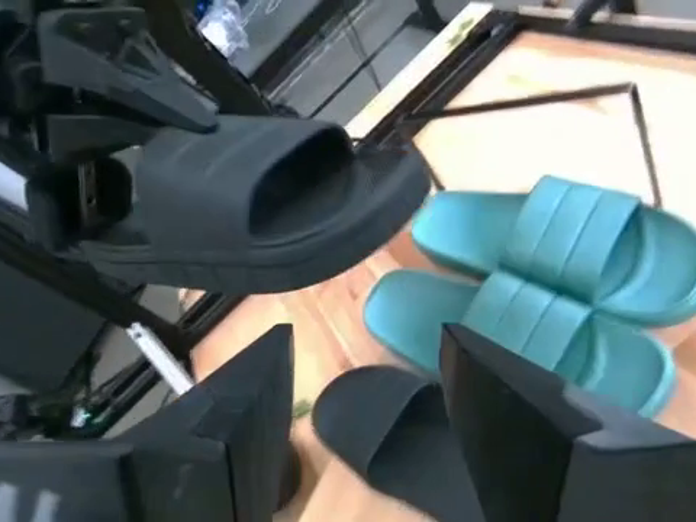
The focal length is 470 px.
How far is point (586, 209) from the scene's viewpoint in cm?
36.6

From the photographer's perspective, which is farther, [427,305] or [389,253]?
[389,253]

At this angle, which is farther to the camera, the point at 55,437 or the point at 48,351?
the point at 48,351

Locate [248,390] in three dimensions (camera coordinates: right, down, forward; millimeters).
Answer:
(-15, 19, 69)

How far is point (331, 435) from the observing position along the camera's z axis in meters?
0.408

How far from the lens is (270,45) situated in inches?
40.44

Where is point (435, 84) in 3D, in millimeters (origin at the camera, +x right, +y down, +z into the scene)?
(143, -290, 776)

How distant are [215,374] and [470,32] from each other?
84.3 centimetres

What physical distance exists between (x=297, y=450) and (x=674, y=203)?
1.473 ft

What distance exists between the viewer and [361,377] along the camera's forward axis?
0.420m

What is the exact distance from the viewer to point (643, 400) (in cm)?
31.2

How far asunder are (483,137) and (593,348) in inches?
15.08

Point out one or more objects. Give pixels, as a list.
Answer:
- black slide (263, 190)

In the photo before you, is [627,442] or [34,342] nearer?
[627,442]

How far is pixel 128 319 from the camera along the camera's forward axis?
2.309 feet

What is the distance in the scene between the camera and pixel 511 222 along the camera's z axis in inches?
16.29

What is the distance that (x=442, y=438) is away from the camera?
1.200ft

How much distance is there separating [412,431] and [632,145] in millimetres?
375
